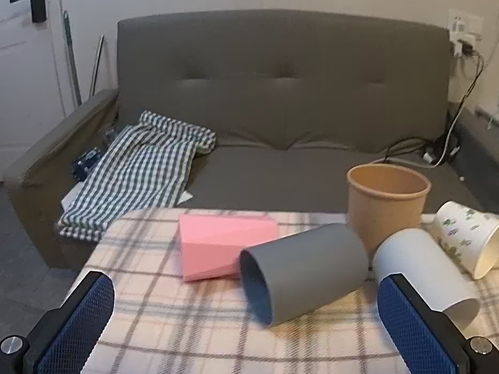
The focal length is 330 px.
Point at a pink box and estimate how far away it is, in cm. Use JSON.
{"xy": [210, 240], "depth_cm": 29.4}
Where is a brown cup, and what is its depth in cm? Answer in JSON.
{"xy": [377, 208], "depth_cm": 29.3}
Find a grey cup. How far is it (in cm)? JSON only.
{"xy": [290, 276], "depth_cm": 24.6}
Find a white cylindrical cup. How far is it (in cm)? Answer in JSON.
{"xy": [410, 252], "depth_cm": 25.6}
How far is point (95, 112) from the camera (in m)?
1.009
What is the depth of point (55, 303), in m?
0.875
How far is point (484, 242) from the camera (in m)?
0.269
